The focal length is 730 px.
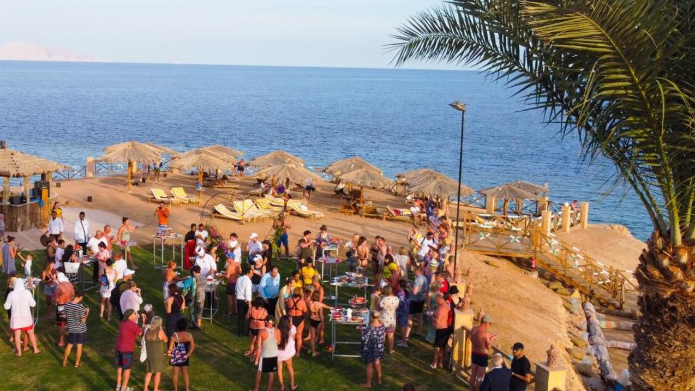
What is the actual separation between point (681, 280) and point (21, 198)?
19.7 m

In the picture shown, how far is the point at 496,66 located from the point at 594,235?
29.0 m

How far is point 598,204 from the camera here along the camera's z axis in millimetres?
53478

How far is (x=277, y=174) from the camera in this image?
27.5 m

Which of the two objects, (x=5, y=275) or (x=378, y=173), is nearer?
(x=5, y=275)

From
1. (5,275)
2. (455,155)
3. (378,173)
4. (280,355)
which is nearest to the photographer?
(280,355)

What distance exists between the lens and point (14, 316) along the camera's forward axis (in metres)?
12.6

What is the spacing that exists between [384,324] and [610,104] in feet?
23.1

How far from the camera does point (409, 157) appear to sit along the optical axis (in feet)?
247

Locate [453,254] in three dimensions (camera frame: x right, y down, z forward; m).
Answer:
(3.00, 1.70, 21.46)

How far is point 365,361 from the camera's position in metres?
12.6

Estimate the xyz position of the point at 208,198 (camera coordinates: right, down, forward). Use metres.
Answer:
(-5.66, 0.14, 29.48)

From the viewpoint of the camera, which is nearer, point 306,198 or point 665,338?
point 665,338

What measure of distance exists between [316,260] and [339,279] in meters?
3.51

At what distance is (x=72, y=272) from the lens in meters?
15.7

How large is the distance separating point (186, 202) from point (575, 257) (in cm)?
1456

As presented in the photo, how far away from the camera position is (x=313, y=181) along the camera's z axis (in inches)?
1113

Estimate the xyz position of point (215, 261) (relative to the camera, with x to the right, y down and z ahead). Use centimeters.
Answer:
(-292, 146, 1599)

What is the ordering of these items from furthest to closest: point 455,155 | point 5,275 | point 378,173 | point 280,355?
point 455,155 > point 378,173 > point 5,275 > point 280,355

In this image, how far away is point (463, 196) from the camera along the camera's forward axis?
101 ft

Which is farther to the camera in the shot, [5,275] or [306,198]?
[306,198]

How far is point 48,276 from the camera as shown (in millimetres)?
13988

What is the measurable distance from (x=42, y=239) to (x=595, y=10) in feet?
46.2
